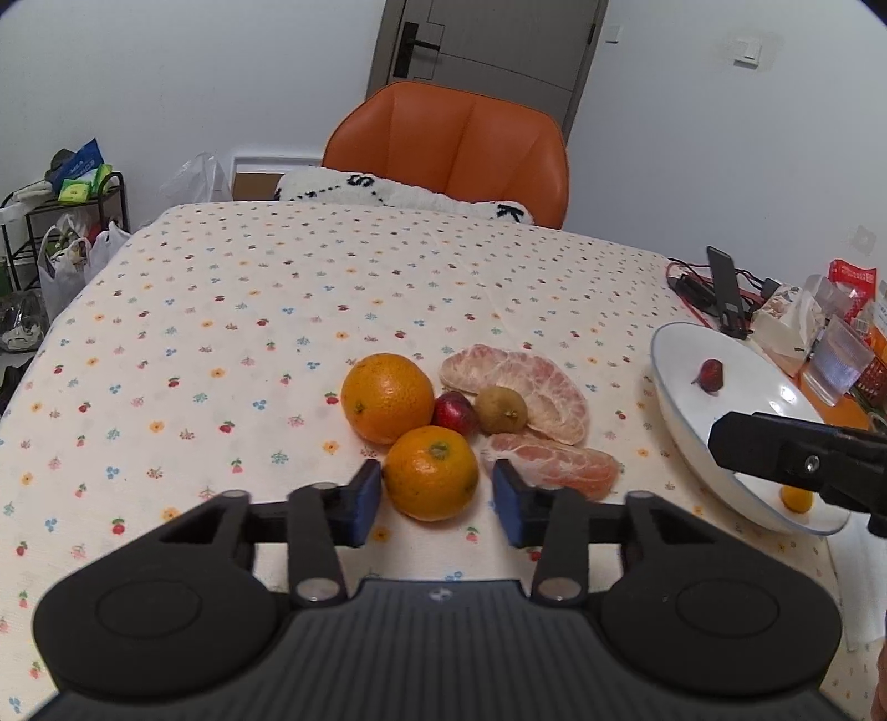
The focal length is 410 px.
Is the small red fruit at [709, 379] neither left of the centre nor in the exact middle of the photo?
yes
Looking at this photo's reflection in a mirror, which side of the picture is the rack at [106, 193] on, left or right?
right
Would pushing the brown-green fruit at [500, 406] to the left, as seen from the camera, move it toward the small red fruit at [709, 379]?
no
